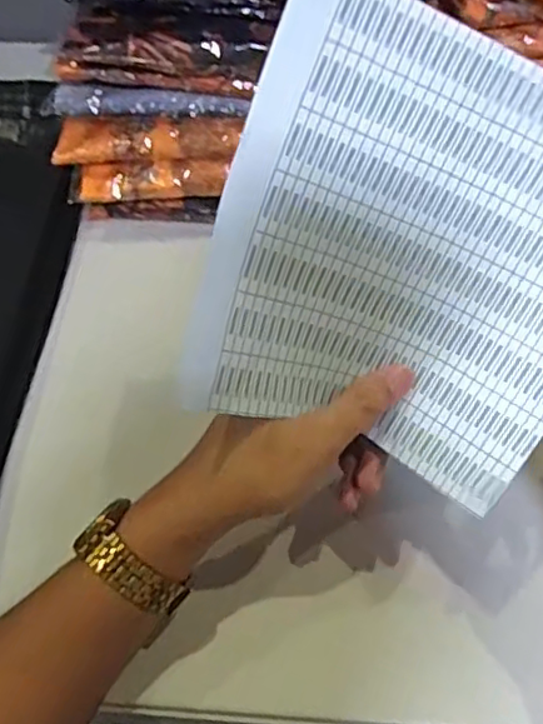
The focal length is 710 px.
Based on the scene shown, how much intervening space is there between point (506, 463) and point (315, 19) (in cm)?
21.3

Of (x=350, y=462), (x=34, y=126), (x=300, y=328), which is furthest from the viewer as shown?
(x=34, y=126)

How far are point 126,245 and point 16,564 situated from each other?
0.867ft

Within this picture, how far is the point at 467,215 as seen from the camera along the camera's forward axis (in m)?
0.327

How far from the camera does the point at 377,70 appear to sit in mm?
297

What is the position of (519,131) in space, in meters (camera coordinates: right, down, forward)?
(0.109, -0.100, 0.309)

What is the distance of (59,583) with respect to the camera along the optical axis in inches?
14.27

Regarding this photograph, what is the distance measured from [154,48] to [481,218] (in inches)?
10.12

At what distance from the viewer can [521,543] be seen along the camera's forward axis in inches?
16.78

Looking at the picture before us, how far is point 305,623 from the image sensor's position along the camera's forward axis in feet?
1.337

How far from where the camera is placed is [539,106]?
0.995 ft

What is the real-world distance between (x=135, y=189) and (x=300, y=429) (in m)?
0.292

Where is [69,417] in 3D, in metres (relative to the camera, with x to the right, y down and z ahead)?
(-0.141, 0.039, 0.507)

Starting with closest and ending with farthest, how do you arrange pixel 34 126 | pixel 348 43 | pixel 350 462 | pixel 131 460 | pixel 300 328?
1. pixel 348 43
2. pixel 300 328
3. pixel 350 462
4. pixel 131 460
5. pixel 34 126

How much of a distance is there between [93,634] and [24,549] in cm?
12.1

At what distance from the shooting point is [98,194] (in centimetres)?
55.7

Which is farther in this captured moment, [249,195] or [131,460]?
[131,460]

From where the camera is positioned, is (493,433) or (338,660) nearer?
(493,433)

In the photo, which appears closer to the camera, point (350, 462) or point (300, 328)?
point (300, 328)

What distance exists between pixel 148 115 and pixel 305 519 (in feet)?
1.028

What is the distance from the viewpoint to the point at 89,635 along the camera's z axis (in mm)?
356

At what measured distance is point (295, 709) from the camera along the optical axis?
0.388 metres

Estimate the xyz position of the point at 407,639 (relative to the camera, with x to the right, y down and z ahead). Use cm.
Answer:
(7.9, 16.1, 40.3)
